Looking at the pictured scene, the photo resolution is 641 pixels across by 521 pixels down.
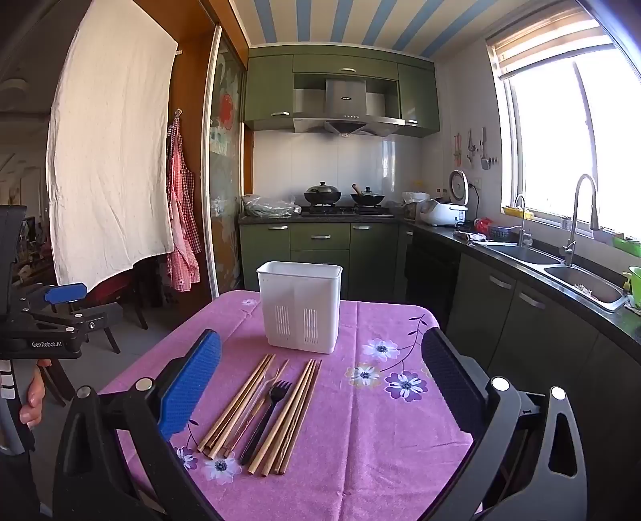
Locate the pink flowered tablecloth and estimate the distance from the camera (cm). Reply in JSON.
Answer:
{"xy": [380, 441], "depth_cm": 25.0}

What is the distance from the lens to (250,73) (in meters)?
1.59

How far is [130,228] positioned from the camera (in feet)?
3.19

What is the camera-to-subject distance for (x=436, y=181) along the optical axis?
202.9cm

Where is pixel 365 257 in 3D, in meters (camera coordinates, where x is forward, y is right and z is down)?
(1.957, 0.382, -0.059)

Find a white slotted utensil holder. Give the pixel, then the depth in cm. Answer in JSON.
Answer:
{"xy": [300, 309], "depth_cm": 41.6}

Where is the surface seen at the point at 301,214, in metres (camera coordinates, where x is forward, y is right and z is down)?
(1.989, -0.134, -0.410)

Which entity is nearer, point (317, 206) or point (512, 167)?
point (512, 167)

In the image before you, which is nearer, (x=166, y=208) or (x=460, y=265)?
(x=460, y=265)

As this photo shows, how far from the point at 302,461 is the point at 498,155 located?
1.88 m

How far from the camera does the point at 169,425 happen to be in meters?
0.06

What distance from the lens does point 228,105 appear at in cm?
141.8

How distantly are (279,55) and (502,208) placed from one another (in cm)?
214.8

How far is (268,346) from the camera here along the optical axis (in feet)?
1.51

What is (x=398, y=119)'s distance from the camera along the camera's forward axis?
1692mm

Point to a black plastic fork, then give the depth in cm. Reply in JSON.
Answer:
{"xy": [278, 391], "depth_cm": 33.7}

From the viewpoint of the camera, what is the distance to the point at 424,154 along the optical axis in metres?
2.17

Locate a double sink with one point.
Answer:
[581, 285]

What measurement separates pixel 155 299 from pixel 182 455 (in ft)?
7.45

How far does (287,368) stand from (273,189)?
2107 mm

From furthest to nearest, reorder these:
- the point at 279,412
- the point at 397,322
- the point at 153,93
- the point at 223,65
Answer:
the point at 223,65 > the point at 153,93 > the point at 397,322 > the point at 279,412
